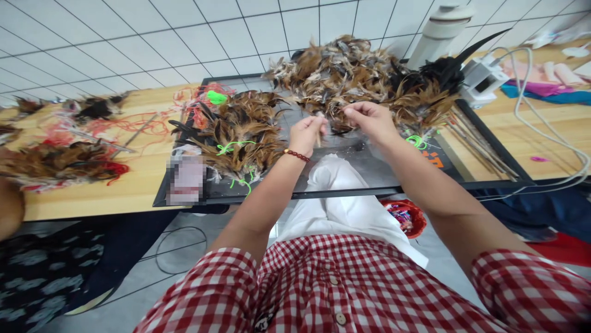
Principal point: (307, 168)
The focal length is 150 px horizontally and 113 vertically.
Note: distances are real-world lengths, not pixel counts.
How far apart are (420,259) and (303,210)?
336mm

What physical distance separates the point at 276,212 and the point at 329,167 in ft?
0.857

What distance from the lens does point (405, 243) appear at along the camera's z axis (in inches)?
14.73

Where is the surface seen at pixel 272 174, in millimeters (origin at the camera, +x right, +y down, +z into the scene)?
(-65, 16, 272)

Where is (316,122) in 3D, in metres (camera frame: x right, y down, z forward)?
(0.017, -0.120, 0.290)

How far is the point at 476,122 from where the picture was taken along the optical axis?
0.364 metres

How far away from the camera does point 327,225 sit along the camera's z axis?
0.411 meters

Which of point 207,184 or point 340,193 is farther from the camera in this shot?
point 207,184

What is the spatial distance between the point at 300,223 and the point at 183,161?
38.7 cm

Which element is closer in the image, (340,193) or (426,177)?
(426,177)

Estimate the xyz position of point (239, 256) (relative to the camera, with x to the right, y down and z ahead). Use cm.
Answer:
(-9.3, 16.0, 19.9)

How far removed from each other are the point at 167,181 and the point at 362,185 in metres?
0.495

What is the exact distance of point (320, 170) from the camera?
0.497 meters

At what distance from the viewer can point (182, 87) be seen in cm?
52.6

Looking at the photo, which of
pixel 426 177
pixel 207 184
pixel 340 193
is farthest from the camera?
pixel 207 184

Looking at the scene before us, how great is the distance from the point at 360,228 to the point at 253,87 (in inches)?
29.51

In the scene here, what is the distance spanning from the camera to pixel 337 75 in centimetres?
39.4

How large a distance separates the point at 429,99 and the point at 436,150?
0.496ft

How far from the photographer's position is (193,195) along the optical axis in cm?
31.8

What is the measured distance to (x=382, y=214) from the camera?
0.412m

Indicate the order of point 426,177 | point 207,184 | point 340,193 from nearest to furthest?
point 426,177
point 340,193
point 207,184

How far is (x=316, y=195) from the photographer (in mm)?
311
